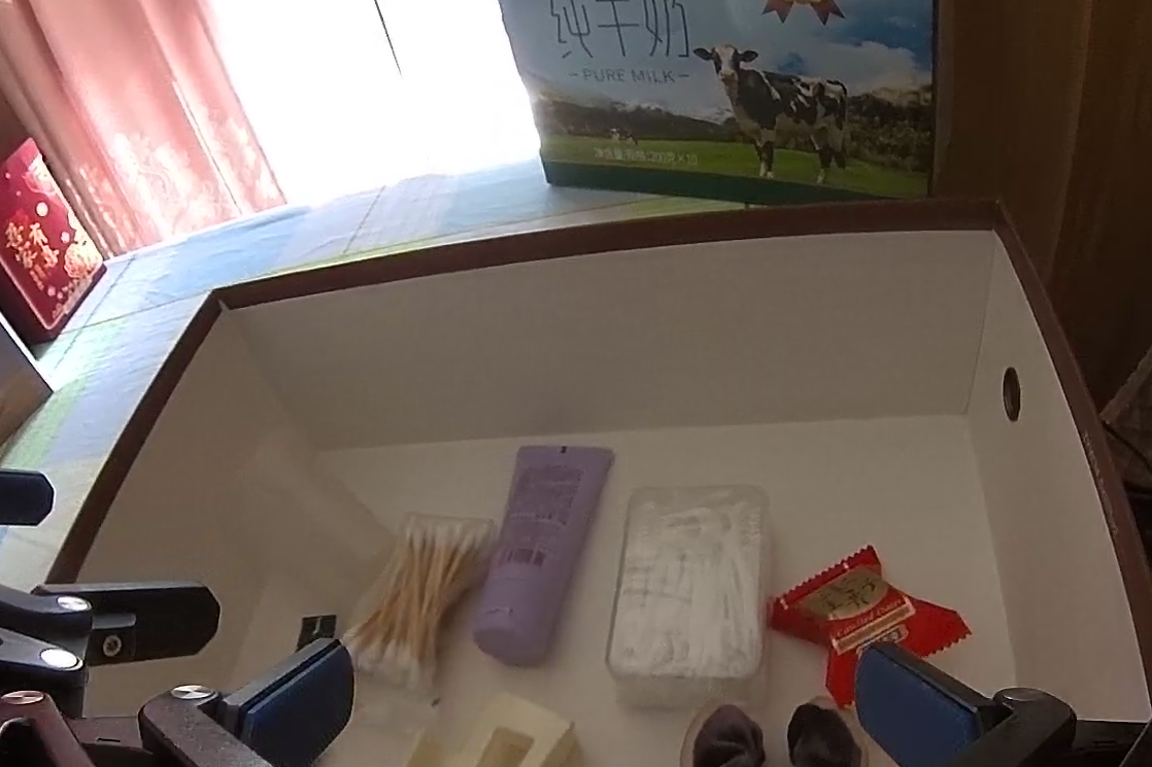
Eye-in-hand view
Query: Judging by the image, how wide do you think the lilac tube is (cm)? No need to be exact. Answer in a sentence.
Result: To grasp the lilac tube, the gripper must open about 3 cm.
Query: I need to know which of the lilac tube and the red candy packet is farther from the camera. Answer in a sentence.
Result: Seen from the camera, of the lilac tube and the red candy packet the further one is the lilac tube.
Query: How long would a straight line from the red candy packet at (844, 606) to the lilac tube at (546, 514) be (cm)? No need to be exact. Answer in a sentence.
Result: A string stretched from the red candy packet at (844, 606) to the lilac tube at (546, 514) would measure 13 cm.
